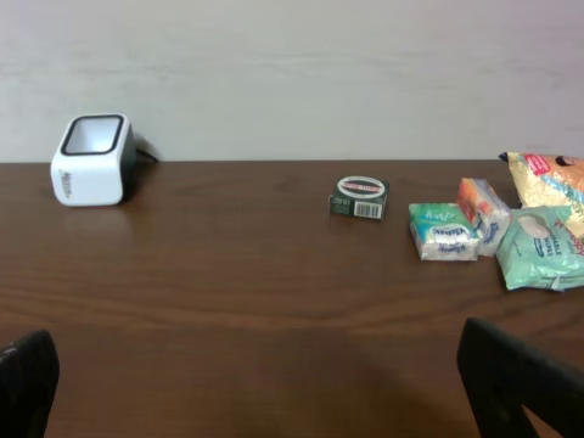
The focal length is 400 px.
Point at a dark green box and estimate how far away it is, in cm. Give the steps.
Pixel: (357, 200)
Opposite edges: (332, 192), (386, 200)
Apparent size = sqrt((386 - 332)^2 + (200 - 192)^2) = 55 px
Actual size: about 6.2 cm
Distance from the camera = focal length * actual size / apparent size = 400 * 6.2 / 55 = 45.1 cm
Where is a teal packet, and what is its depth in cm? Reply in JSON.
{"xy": [546, 260], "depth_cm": 34.1}
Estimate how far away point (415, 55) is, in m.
0.524
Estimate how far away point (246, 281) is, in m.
0.373
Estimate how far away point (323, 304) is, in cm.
34.4
